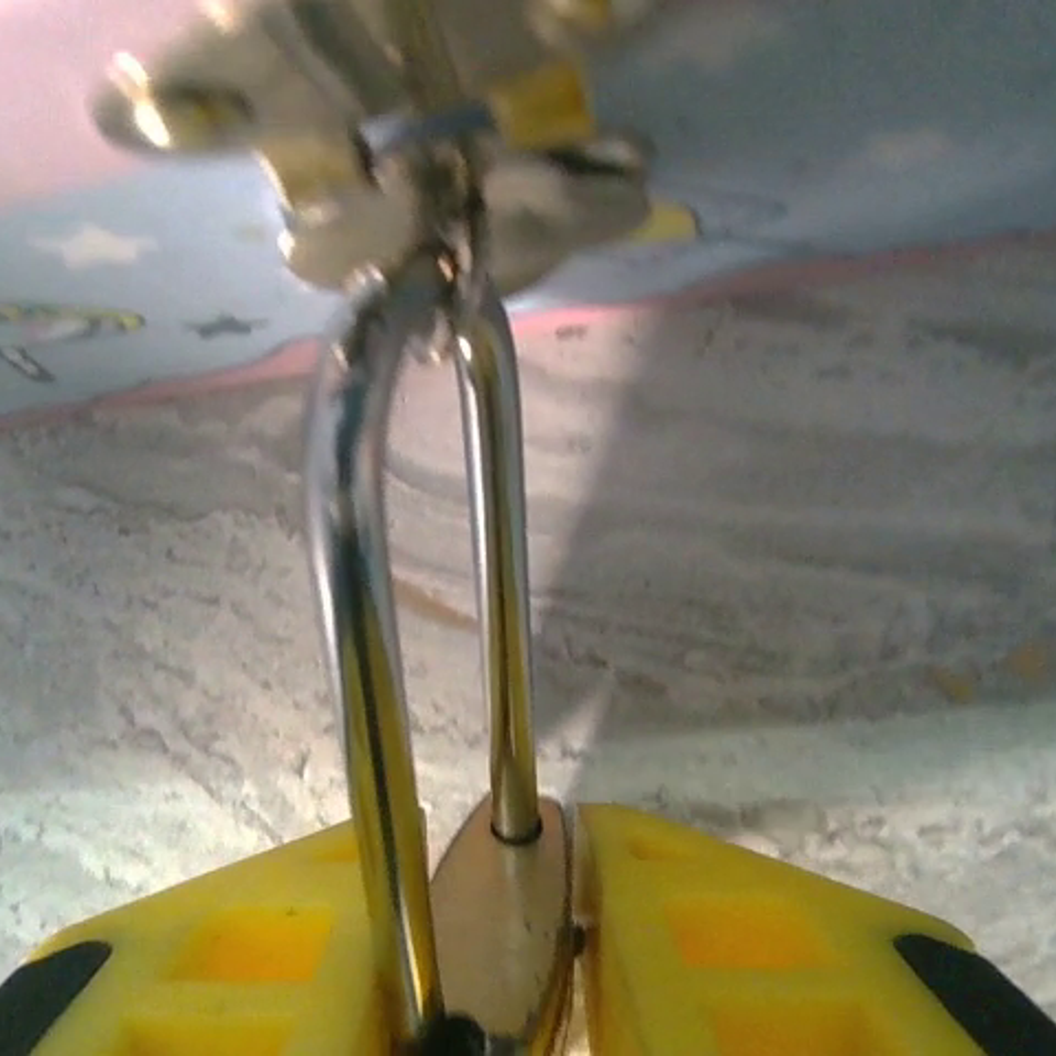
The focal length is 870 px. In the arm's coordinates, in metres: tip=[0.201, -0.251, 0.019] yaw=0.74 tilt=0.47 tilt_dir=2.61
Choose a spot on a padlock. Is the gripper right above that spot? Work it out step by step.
Padlock: at (509, 911)
Spot straight below the gripper: (493, 854)
Gap right in the picture ≈ 0.004 m
Gap up in the picture ≈ 0.003 m
Picture right, in the arm's axes = (cos(yaw), sin(yaw)) = (cos(0.74), sin(0.74)) = (0.738, 0.674)
Picture up, in the arm's axes = (-sin(yaw), cos(yaw)) = (-0.674, 0.738)
Move = gap right × picture right + gap up × picture up = 0.004 × (0.738, 0.674) + 0.003 × (-0.674, 0.738) = (0.001, 0.005) m
Target = tip + move = (0.201, -0.251) + (0.001, 0.005) = (0.202, -0.246) m
Length of the move = √(0.001² + 0.005²) = 0.005 m
Lined up (within 0.02 m)? 0.005 < 0.02, so yes
